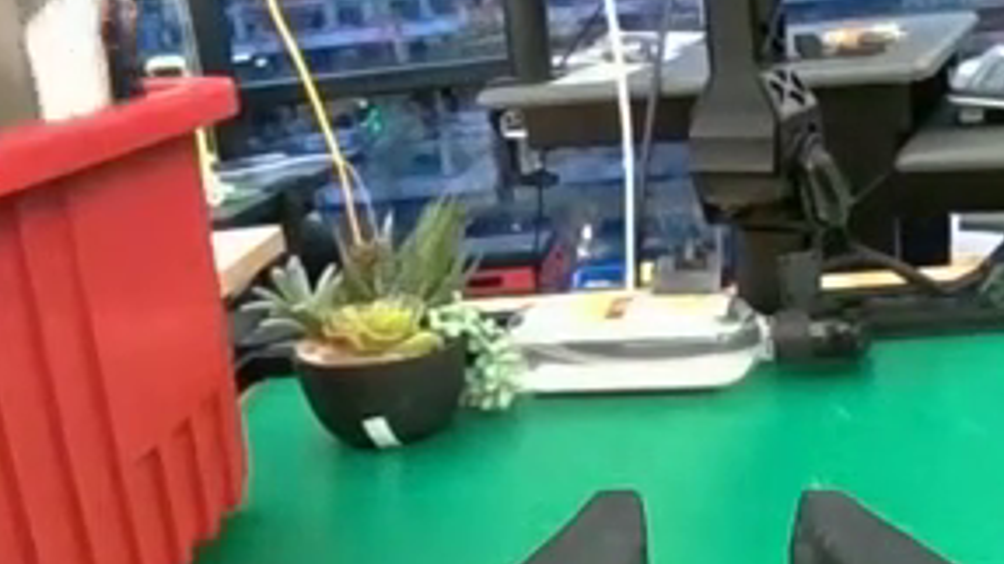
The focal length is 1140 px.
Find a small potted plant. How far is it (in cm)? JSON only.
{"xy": [404, 348], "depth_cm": 64.1}
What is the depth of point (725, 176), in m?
0.71
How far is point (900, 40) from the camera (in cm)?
121.7
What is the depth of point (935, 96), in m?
1.11
